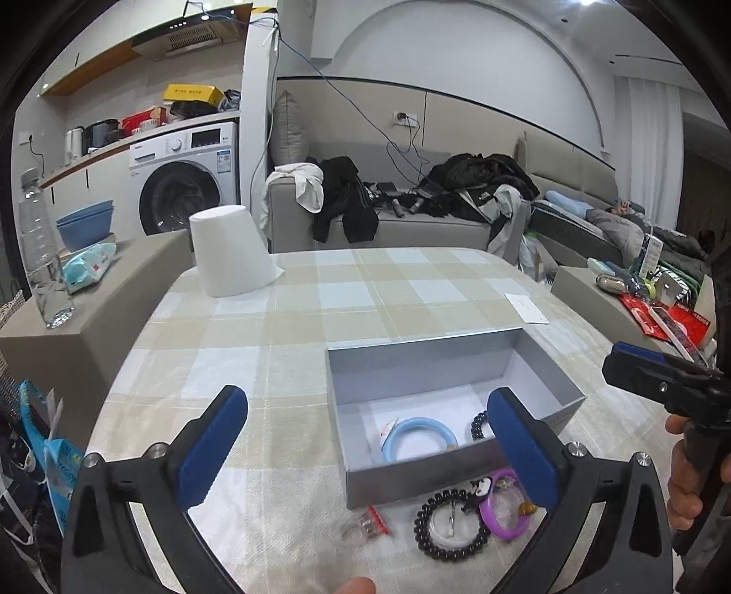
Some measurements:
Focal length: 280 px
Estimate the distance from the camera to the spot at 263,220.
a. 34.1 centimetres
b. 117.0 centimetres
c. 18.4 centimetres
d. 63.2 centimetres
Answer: b
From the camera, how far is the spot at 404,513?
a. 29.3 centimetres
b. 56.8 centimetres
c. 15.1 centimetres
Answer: c
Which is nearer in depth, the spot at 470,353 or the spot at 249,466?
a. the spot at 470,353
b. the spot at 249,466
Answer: b
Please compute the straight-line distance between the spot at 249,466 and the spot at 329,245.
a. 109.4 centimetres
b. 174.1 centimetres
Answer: a
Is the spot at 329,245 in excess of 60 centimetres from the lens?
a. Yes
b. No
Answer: a
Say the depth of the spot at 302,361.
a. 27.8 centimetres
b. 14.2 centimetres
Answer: a
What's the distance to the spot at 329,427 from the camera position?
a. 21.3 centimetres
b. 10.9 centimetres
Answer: a
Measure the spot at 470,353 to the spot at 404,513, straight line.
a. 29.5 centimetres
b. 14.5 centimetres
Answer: b
